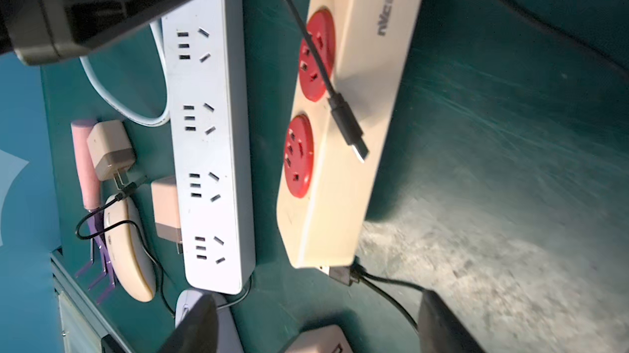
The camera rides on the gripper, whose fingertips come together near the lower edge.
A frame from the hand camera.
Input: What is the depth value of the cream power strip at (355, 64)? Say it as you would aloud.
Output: thirteen centimetres
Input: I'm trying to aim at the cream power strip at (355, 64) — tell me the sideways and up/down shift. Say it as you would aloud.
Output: one centimetre right and five centimetres up
